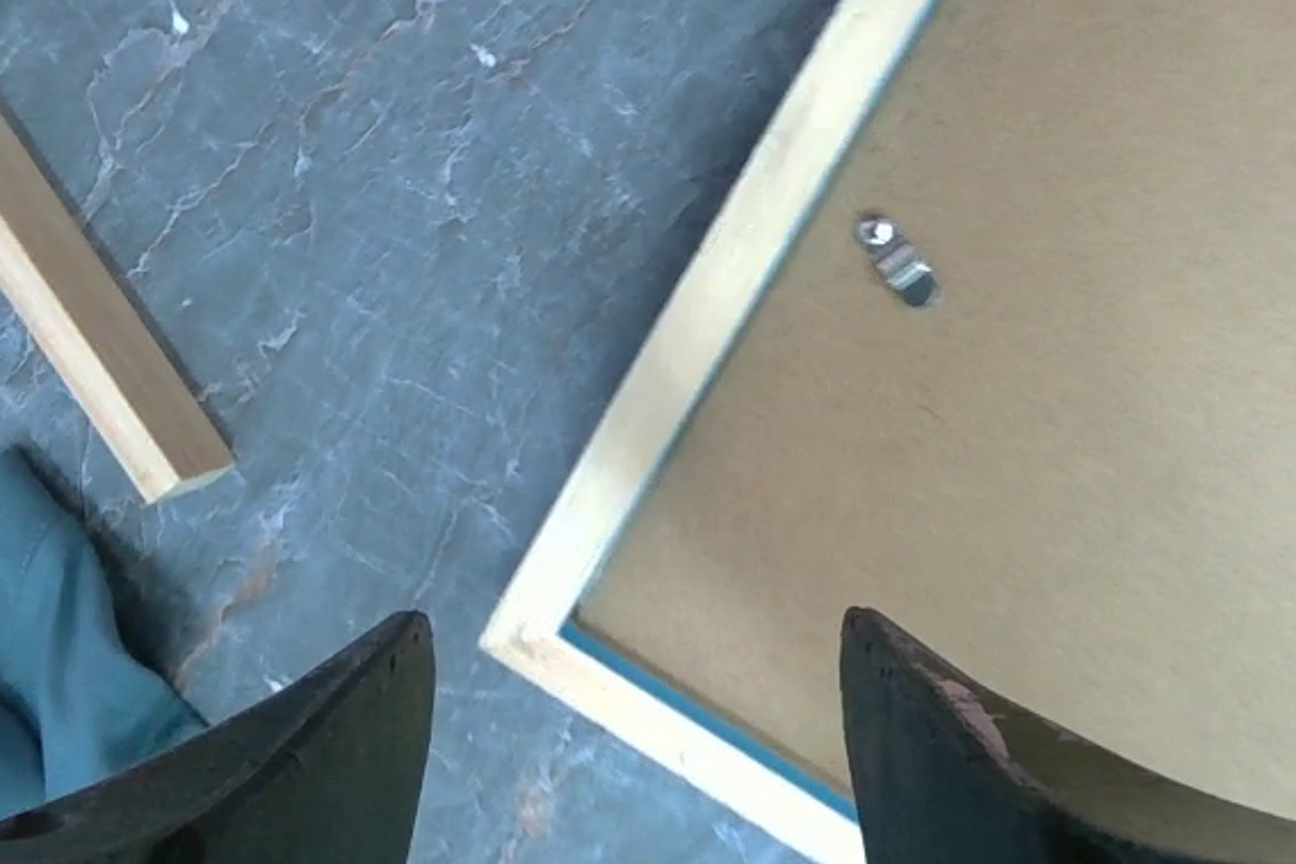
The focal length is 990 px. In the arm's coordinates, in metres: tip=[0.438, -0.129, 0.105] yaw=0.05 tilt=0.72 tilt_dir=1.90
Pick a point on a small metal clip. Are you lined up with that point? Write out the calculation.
Small metal clip: pixel (895, 256)
Where the gripper would land if lowered vertically: (725, 514)
Gap right in the image ≈ 0.037 m
Gap up in the image ≈ 0.060 m
Image right, in the arm's axes = (cos(yaw), sin(yaw)) = (cos(0.05), sin(0.05)) = (0.999, 0.050)
Image up, in the arm's axes = (-sin(yaw), cos(yaw)) = (-0.050, 0.999)
Move = gap right × image right + gap up × image up = 0.037 × (0.999, 0.050) + 0.060 × (-0.050, 0.999) = (0.034, 0.062) m
Goal = tip + move = (0.438, -0.129) + (0.034, 0.062) = (0.472, -0.067) m
Length of the move = √(0.034² + 0.062²) = 0.071 m
Lined up (within 0.02 m)? 0.071 ≥ 0.02, so no
